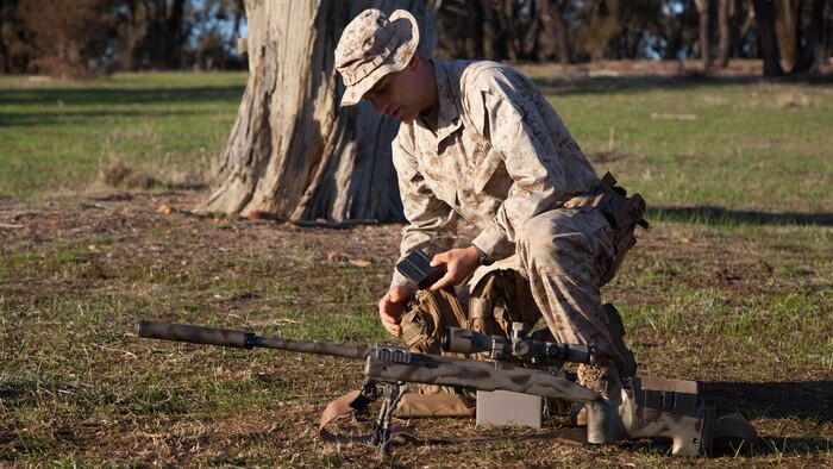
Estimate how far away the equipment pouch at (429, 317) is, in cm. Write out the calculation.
Edges: (438, 290), (437, 354)
Actual size ≈ 25.8 cm
Size in pixels = √((438 − 437)² + (354 − 290)²) = 64 px
Focal length ≈ 1290 px
Distance from the camera = focal length × actual size ÷ size in pixels = 1290 × 25.8 ÷ 64 = 520.0 cm
